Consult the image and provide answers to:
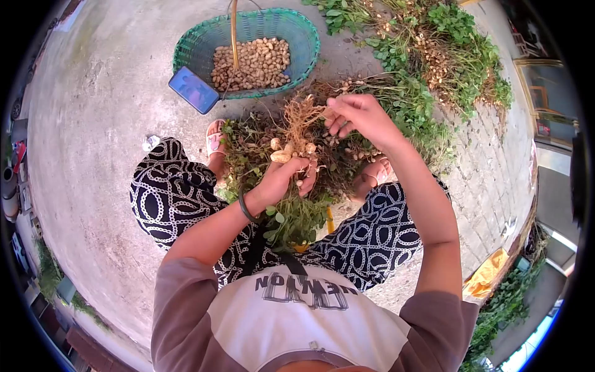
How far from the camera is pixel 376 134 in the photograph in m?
0.26

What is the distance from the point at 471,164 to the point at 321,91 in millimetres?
1195

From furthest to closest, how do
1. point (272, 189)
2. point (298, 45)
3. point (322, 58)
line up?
point (322, 58) > point (298, 45) > point (272, 189)

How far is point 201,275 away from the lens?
24.9 centimetres

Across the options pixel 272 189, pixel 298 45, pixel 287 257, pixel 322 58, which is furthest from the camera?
pixel 322 58

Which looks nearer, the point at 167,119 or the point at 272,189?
the point at 272,189

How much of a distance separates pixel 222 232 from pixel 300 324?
19.1 cm

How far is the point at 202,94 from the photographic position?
46.1 cm

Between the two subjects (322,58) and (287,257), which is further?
(322,58)

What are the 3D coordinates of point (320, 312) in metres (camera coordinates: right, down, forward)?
(0.036, 0.185, 0.221)

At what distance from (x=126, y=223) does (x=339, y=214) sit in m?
1.29

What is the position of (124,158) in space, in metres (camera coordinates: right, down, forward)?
(-0.933, -0.129, 0.720)

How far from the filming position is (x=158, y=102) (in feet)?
2.10

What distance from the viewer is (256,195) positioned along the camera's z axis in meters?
0.30

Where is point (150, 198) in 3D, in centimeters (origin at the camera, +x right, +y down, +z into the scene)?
(-24.8, 2.9, 25.7)

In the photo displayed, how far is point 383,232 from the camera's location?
1.350 ft

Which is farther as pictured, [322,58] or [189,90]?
[322,58]

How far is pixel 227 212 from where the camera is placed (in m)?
0.30

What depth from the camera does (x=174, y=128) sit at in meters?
0.69

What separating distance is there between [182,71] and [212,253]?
19.74 inches

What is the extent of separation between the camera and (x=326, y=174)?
67.5 cm

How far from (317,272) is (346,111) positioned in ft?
1.08

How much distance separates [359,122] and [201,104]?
443mm
